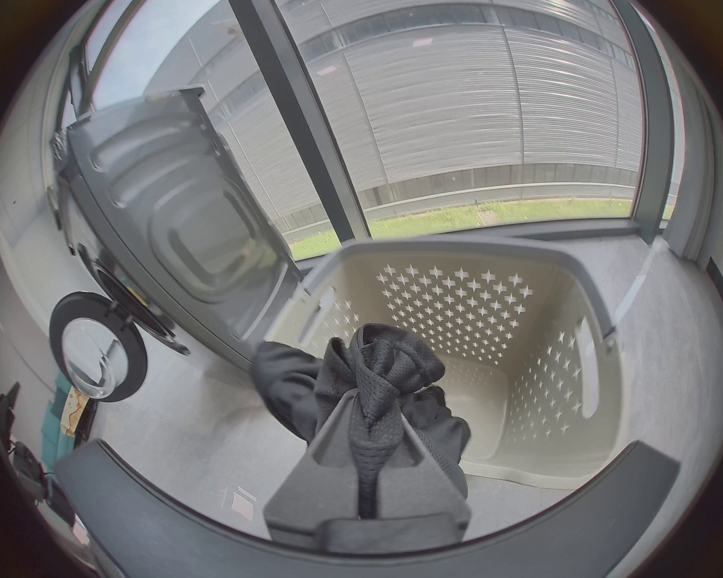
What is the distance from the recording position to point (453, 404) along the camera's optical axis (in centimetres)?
38.4

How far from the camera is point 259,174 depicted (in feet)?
2.221

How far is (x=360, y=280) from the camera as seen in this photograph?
366 mm

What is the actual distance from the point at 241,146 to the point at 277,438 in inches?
40.48

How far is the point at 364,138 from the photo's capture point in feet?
1.795

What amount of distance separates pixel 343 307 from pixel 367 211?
53.4cm

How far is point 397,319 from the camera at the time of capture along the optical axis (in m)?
0.433

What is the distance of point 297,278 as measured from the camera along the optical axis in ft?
2.125

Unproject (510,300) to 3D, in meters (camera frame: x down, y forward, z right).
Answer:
(0.019, 0.258, 0.228)

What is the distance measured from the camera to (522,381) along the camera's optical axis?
284 millimetres

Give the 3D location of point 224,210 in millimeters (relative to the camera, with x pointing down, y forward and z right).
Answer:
(-188, 391, -330)

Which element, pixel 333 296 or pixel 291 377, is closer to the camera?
pixel 291 377

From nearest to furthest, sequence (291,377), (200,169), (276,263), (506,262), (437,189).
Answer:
(291,377)
(506,262)
(200,169)
(276,263)
(437,189)

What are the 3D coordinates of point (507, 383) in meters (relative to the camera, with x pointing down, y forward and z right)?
(0.217, 0.356, 0.333)

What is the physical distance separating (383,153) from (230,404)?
3.424ft

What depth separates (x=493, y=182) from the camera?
57.2 centimetres

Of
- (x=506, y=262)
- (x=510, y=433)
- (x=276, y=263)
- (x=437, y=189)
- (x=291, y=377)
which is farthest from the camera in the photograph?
(x=437, y=189)

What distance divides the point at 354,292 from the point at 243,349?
0.994ft

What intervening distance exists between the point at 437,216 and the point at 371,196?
26.9cm

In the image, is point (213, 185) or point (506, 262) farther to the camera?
point (213, 185)

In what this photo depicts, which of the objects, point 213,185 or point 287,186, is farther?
point 287,186

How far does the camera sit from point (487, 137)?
466 millimetres

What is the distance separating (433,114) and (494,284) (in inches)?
22.37
